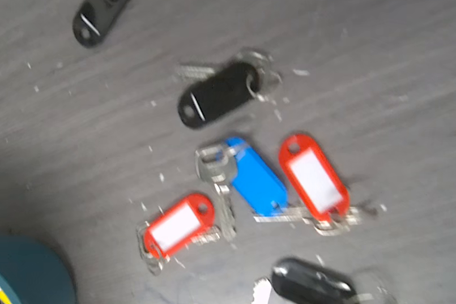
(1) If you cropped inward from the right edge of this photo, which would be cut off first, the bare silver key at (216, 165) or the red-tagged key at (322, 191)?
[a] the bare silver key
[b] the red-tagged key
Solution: [b] the red-tagged key
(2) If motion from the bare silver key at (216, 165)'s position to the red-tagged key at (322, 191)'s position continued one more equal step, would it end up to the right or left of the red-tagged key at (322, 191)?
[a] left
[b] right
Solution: [b] right
